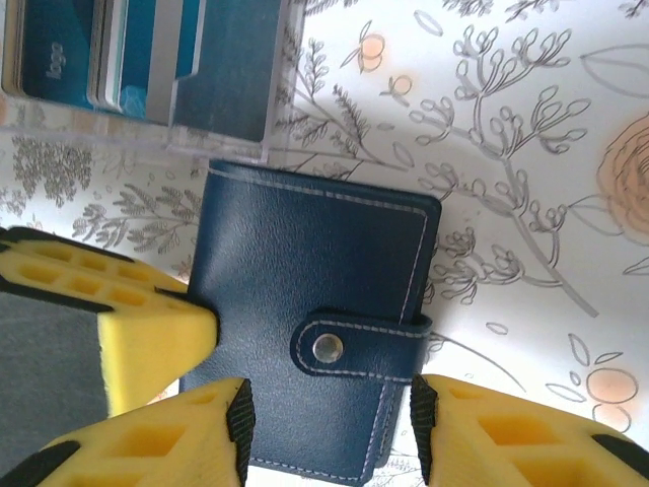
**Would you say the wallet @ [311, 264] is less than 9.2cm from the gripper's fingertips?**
Yep.

